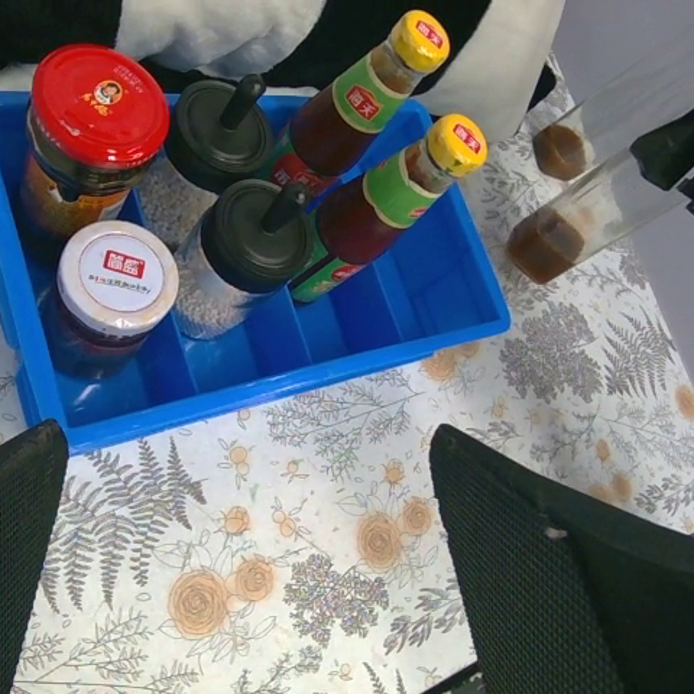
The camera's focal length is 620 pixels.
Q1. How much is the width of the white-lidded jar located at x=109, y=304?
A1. Approx. 5.4cm

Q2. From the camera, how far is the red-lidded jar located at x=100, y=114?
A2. Approx. 29.2cm

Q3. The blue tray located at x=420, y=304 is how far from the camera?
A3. Approx. 52.8cm

